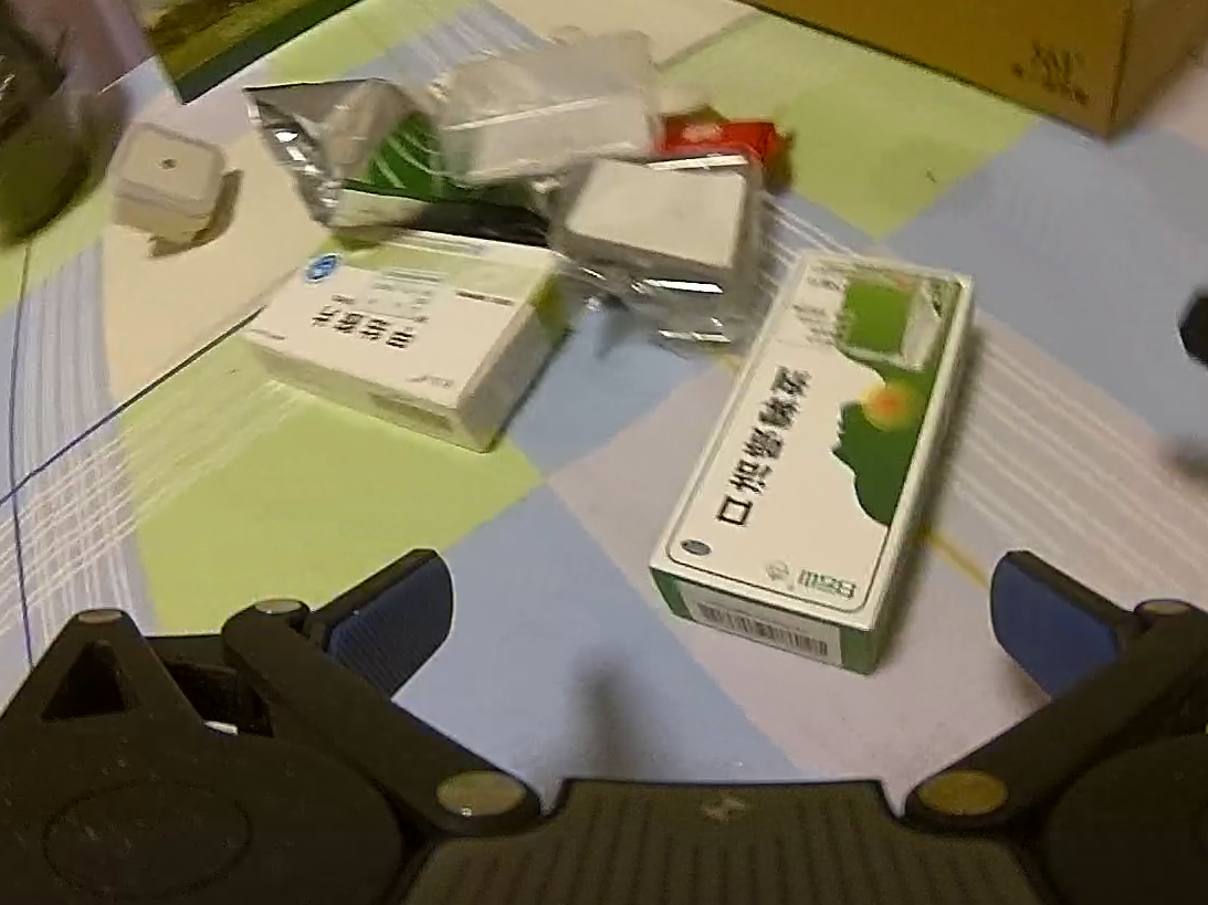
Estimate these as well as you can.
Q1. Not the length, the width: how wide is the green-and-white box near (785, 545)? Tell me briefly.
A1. A gripper closing on the green-and-white box near (785, 545) needs an opening of about 2.2 inches.

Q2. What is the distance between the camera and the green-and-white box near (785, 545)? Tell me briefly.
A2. From the lens, the green-and-white box near (785, 545) is about 7.5 inches away.

